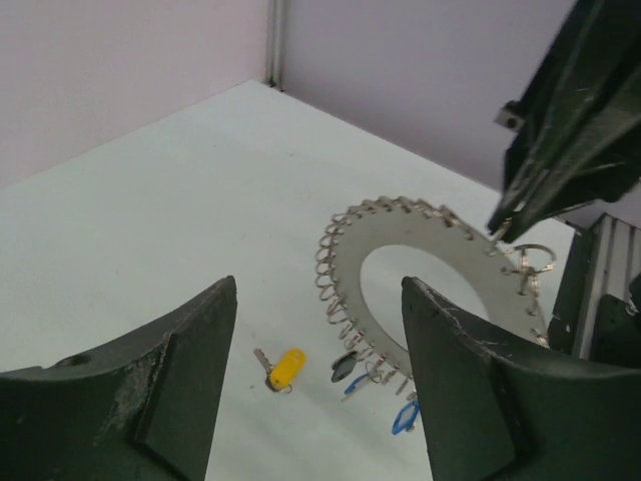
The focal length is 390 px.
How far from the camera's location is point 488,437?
0.252 feet

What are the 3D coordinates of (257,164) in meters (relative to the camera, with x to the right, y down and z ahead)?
(-0.112, -0.133, 0.663)

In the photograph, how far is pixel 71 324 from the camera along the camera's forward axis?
1.379ft

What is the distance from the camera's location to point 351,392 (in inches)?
16.00

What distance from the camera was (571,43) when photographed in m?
0.169

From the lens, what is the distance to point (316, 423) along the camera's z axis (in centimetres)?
38.1

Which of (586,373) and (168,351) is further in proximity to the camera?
(168,351)

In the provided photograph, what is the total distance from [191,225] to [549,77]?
469mm

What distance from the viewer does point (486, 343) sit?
0.088 metres

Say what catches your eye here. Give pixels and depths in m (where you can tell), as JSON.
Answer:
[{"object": "keyring", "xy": [401, 228]}, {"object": "yellow key", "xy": [283, 368], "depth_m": 0.409}]

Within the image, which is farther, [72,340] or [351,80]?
[351,80]

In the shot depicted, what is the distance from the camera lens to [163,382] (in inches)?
3.27

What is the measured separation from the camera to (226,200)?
0.590 metres

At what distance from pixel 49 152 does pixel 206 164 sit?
22.2 cm

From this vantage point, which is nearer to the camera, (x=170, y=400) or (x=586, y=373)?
(x=586, y=373)

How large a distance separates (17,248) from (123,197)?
14.3 centimetres

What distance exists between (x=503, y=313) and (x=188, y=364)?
0.503ft

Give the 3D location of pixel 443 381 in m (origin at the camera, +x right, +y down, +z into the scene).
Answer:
(0.032, 0.037, 0.105)
